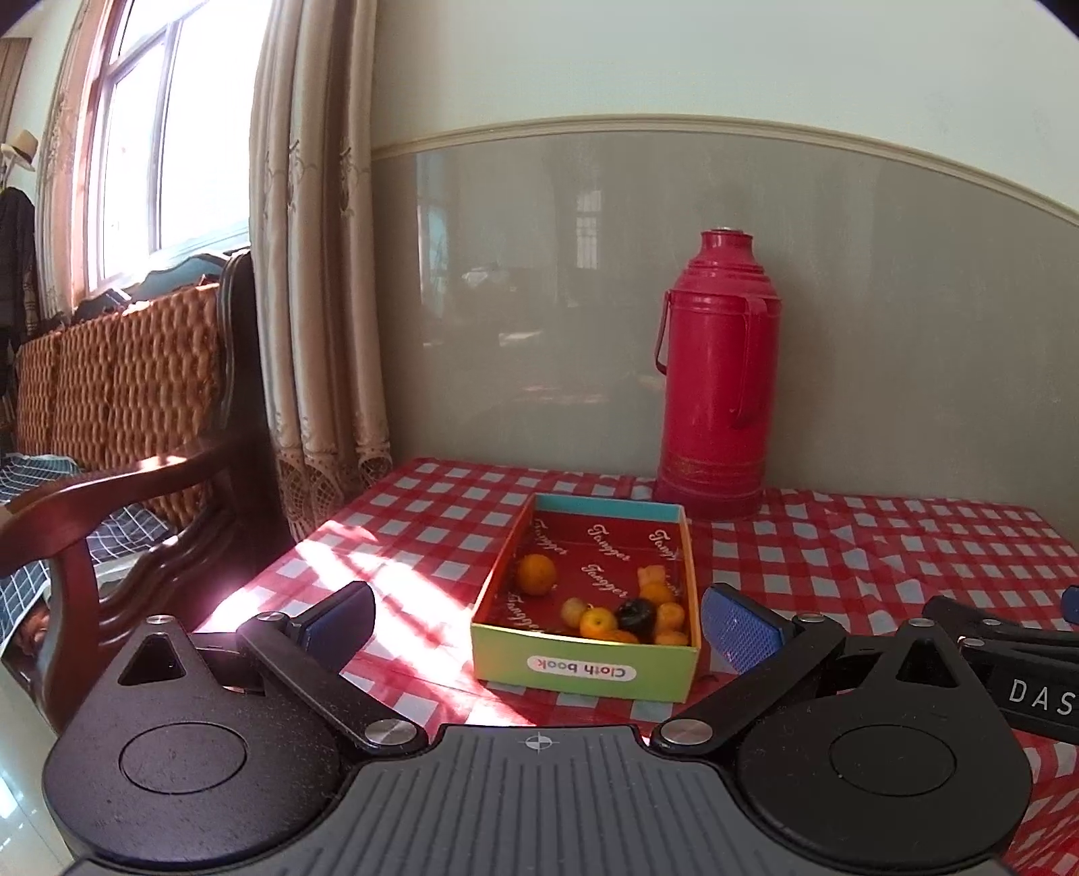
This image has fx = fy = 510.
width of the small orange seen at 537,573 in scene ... 1.5 inches
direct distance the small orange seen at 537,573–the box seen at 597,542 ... 4.8 inches
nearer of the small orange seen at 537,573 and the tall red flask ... the small orange
